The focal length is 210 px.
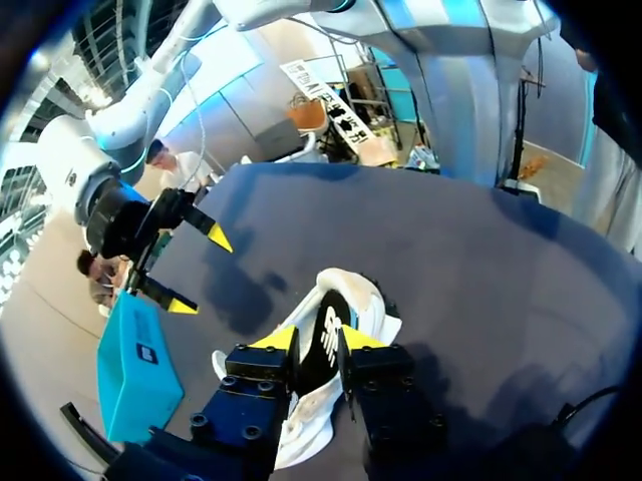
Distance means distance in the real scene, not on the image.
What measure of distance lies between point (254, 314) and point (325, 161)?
1.511 metres

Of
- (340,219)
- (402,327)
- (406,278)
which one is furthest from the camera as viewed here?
(340,219)

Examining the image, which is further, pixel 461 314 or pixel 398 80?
pixel 398 80

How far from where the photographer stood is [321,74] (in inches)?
72.69

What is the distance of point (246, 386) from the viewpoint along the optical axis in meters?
0.062

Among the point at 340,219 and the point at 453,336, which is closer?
the point at 453,336

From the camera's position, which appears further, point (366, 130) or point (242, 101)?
point (366, 130)

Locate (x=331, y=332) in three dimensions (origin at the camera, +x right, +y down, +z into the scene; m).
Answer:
(0.012, 0.085, 0.195)

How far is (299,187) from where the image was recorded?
0.513 m

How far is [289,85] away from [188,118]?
3.448ft

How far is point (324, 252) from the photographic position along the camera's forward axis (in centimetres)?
36.0

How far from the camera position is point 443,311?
8.70 inches

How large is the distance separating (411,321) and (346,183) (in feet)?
1.025

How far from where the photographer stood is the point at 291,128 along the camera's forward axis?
4.277ft

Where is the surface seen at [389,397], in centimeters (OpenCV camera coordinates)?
(2.4, 5.1, 5.5)

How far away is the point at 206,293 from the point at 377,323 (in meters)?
0.415

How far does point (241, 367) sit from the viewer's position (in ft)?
0.222

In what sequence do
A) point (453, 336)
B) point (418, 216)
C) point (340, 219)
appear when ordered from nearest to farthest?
point (453, 336) → point (418, 216) → point (340, 219)

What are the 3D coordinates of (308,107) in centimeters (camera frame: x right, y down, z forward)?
(-9.0, -114.3, 149.1)

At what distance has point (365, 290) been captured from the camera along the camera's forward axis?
183 mm

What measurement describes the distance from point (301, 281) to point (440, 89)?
611mm

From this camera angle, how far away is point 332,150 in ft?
6.530

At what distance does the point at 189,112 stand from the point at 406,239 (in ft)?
6.130
